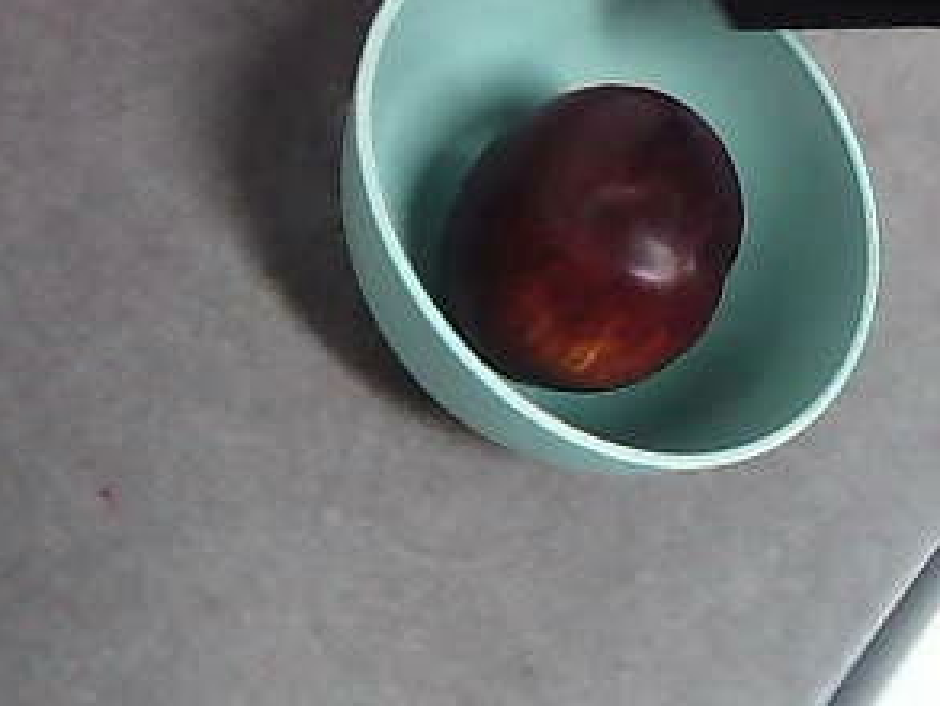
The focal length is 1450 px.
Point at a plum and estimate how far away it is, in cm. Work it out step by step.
Pixel: (598, 242)
Edges: (557, 386), (631, 90)
Size in the image = √((631 − 557)² + (386 − 90)²) = 305 px
Real size ≈ 6.2 cm
Depth = focal length × real size / size in the image = 1450 × 6.2 / 305 = 29.5 cm
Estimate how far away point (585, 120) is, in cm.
29.3
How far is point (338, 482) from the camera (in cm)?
31.0
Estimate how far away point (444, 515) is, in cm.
32.0
